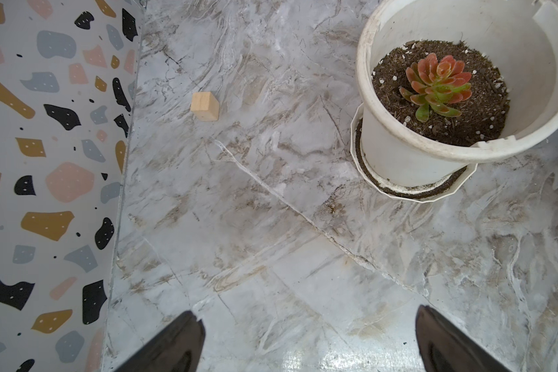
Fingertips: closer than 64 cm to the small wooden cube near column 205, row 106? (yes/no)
Yes.
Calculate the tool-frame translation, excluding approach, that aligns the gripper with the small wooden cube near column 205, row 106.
15.5 cm to the left; 5.0 cm up.
